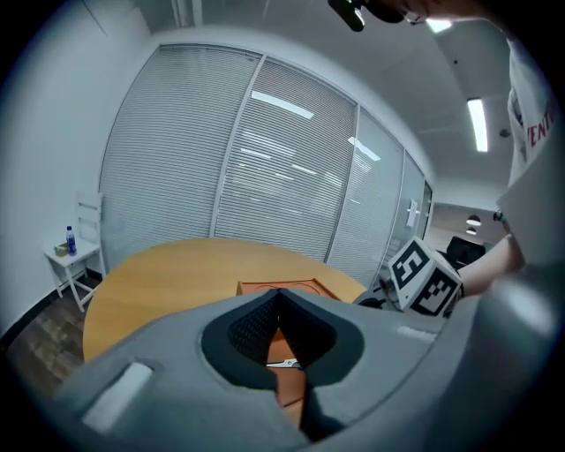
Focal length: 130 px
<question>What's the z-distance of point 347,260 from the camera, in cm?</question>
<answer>Roughly 146 centimeters from the viewpoint.</answer>
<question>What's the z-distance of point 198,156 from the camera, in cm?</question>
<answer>Roughly 81 centimeters from the viewpoint.</answer>
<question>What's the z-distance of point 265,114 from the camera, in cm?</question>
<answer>Roughly 88 centimeters from the viewpoint.</answer>
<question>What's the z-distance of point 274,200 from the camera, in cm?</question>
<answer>Roughly 105 centimeters from the viewpoint.</answer>
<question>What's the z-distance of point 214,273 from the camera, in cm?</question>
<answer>Roughly 44 centimeters from the viewpoint.</answer>
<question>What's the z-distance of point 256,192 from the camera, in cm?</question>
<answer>Roughly 99 centimeters from the viewpoint.</answer>
